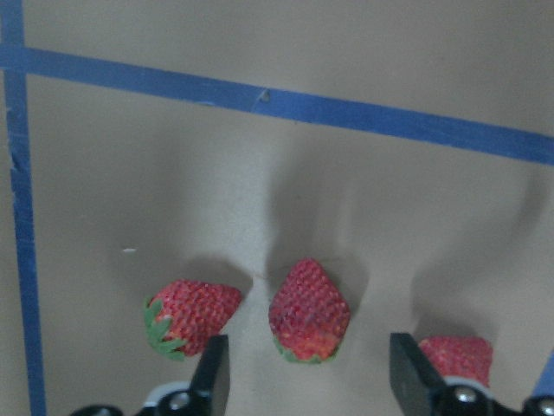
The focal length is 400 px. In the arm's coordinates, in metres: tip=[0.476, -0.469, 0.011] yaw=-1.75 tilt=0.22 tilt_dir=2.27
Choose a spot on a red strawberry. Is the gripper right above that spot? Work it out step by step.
Red strawberry: pixel (308, 309)
Going straight down, the gripper lands at: (308, 354)
Error right in the image ≈ 0.001 m
Error up in the image ≈ 0.024 m
Image right, in the arm's axes = (cos(yaw), sin(yaw)) = (cos(-1.75), sin(-1.75)) = (-0.178, -0.984)
Image up, in the arm's axes = (-sin(yaw), cos(yaw)) = (0.984, -0.178)
Move = error right × image right + error up × image up = 0.001 × (-0.178, -0.984) + 0.024 × (0.984, -0.178) = (0.023, -0.005) m
Goal = tip + move = (0.476, -0.469) + (0.023, -0.005) = (0.499, -0.474) m
Length of the move = √(0.023² + (-0.005)²) = 0.024 m
Lined up (within 0.02 m)? 0.024 ≥ 0.02, so no
